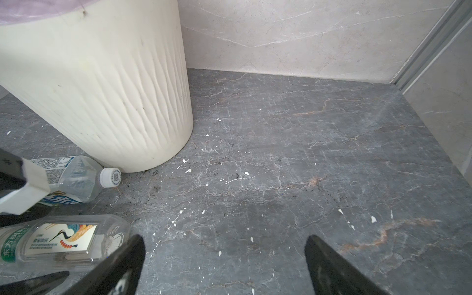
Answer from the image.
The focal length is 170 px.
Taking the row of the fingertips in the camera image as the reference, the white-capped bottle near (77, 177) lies above it.
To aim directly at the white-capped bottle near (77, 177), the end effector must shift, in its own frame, down.
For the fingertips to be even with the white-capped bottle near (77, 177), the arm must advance 5.6 inches.
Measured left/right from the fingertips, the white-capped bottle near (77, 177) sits 8.6 inches to the left.
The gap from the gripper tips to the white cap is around 9.8 inches.
